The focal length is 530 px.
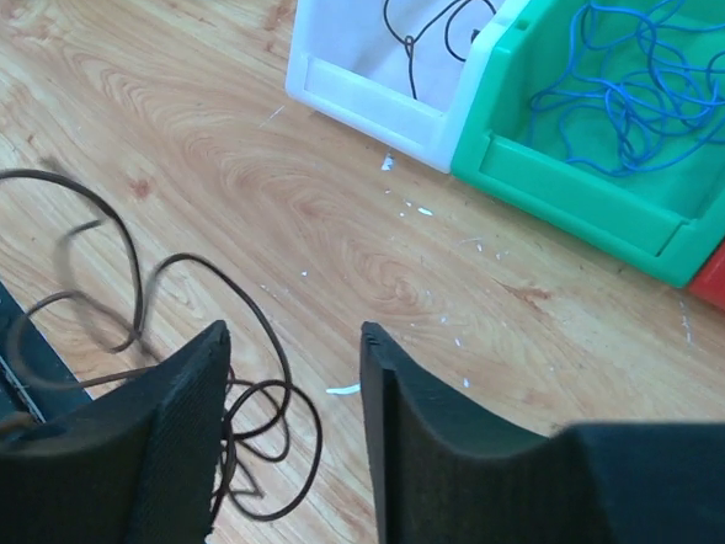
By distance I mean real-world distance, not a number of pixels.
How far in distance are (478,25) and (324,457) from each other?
28.8 cm

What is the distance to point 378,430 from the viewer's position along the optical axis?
0.094m

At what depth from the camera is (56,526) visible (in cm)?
5.0

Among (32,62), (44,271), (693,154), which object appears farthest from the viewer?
(32,62)

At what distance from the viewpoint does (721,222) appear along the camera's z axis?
0.224 meters

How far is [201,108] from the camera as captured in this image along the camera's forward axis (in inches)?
14.90

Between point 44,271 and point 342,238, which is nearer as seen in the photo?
point 342,238

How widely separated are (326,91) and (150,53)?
0.634ft

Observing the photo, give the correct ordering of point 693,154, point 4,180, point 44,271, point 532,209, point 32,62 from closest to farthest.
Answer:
point 532,209 → point 693,154 → point 44,271 → point 4,180 → point 32,62

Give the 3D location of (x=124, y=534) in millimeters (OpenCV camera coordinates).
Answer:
(-29, 32, 62)

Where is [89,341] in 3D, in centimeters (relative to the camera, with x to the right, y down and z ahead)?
(-17.3, 4.4, 32.1)

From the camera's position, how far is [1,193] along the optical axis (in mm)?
386

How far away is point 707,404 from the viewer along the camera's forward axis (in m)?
0.248

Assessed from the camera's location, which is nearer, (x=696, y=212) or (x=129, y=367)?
(x=696, y=212)

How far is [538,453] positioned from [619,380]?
0.248 meters

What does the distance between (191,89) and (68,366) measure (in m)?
0.217

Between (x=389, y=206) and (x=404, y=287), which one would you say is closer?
(x=404, y=287)

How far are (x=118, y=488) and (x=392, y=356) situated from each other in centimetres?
6.7

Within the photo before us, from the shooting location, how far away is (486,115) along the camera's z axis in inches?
10.25

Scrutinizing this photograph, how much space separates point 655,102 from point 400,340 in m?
0.196

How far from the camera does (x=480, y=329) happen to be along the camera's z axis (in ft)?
0.916

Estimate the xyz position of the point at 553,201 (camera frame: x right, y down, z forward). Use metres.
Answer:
(0.090, -0.034, 0.260)

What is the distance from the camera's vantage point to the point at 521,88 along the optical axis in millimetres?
275
